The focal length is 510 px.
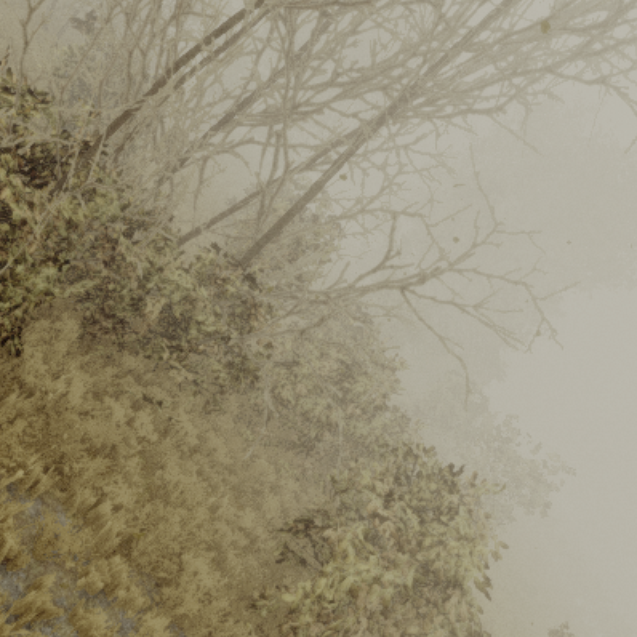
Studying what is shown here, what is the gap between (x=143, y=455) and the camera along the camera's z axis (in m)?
6.95

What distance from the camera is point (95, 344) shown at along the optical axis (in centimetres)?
776

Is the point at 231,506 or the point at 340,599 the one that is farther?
the point at 231,506

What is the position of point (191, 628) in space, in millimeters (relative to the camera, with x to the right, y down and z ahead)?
(-1405, 3417, 5363)

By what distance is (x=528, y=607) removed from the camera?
16.4m

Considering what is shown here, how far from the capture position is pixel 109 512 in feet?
17.6

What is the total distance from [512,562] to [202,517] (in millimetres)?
18549

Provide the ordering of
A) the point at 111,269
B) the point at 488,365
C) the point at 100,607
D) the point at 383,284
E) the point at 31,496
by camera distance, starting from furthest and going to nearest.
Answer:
the point at 488,365 > the point at 383,284 > the point at 111,269 > the point at 31,496 > the point at 100,607

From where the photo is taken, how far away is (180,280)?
741cm

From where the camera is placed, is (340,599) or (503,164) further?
(503,164)

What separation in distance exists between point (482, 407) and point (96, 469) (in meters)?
18.4

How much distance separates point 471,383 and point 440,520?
1571 centimetres

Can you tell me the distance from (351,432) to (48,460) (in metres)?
5.73

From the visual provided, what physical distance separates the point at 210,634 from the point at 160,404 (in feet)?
10.4

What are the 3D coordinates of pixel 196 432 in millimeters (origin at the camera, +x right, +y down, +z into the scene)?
(-1806, 1696, 7324)

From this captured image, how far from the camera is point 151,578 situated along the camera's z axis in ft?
18.3

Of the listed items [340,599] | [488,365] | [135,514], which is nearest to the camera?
[135,514]

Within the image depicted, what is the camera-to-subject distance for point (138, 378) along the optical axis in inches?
316

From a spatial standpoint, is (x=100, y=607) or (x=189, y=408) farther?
(x=189, y=408)

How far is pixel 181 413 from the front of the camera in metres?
7.46
